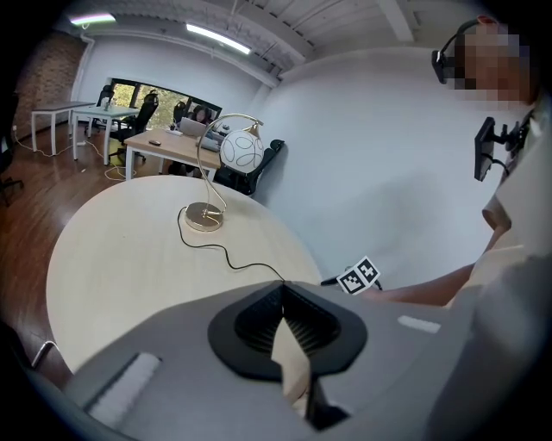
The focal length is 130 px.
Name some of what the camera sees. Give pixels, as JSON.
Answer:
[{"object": "wide window", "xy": [160, 94]}]

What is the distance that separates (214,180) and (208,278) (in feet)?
5.02

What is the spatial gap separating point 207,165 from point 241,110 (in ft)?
10.23

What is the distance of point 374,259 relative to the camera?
657 mm

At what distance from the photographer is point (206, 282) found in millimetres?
305

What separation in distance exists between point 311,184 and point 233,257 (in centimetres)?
95.3

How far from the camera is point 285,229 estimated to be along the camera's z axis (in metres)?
0.76

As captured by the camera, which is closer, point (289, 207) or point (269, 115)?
point (289, 207)

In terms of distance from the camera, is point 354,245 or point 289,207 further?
point 289,207

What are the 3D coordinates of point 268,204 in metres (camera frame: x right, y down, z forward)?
(-0.113, -0.192, 1.613)

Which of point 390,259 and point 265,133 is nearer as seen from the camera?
point 390,259

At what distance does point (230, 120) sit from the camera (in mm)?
2871

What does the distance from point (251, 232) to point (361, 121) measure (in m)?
1.18

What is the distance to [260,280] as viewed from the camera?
1.321 feet

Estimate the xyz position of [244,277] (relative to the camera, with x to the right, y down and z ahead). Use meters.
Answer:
(-0.103, 0.181, 0.380)

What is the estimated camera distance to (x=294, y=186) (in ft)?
4.25

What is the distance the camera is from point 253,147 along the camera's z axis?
1.090 feet

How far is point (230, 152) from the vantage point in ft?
1.06
